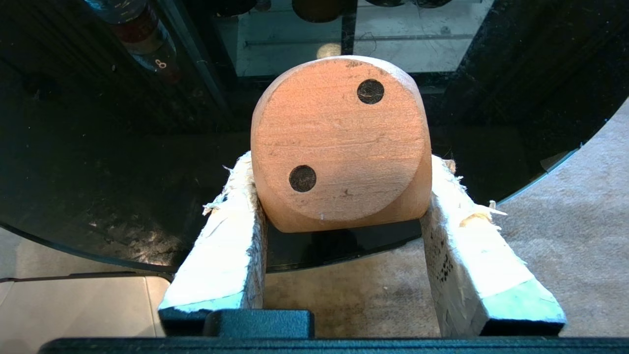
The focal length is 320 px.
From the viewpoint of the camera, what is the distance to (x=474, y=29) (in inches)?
12.23

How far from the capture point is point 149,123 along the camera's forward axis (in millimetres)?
287

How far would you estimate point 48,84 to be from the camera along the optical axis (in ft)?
1.007

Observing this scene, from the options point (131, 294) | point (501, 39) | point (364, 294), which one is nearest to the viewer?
point (501, 39)

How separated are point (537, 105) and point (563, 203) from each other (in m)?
0.528

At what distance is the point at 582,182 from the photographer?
2.230ft

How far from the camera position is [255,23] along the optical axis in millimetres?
325

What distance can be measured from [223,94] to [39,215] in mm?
183

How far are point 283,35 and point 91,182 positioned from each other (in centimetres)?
22.4

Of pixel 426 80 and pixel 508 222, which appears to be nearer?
pixel 426 80

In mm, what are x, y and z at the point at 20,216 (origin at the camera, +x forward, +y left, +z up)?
(260, 243, -31)

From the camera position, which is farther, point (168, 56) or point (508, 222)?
point (508, 222)

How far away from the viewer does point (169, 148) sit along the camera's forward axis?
277 millimetres

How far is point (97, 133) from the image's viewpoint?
0.285 metres

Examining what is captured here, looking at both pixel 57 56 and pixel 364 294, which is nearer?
pixel 57 56

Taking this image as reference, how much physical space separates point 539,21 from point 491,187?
191 mm

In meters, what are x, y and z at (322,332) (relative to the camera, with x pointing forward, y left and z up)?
(0.612, -0.016, -0.299)

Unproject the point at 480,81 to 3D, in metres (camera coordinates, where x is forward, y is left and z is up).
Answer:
(0.289, -0.154, 0.089)

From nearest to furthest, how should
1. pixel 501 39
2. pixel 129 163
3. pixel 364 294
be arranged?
pixel 129 163, pixel 501 39, pixel 364 294

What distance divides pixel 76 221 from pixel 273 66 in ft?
0.711

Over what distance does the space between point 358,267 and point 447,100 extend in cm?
44.2

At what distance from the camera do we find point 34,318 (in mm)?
407

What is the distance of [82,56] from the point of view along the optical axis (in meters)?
0.318
